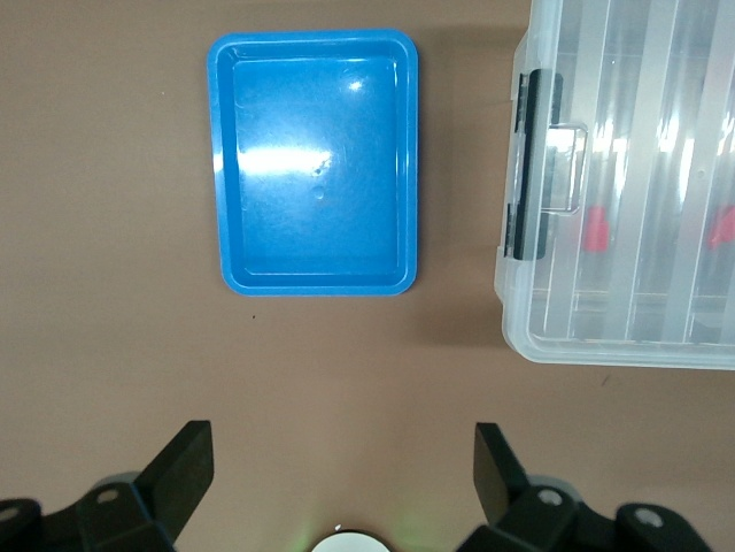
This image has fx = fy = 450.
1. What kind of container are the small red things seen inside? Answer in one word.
box
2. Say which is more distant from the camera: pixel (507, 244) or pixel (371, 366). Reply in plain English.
Pixel (371, 366) is deeper.
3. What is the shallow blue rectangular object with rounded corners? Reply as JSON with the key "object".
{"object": "tray"}
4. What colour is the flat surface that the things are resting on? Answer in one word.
brown
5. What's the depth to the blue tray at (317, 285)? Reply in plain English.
Around 24.0 inches.
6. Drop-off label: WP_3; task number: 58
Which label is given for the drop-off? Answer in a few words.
WP_3
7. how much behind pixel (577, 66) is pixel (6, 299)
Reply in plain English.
It's 3.3 inches deeper.
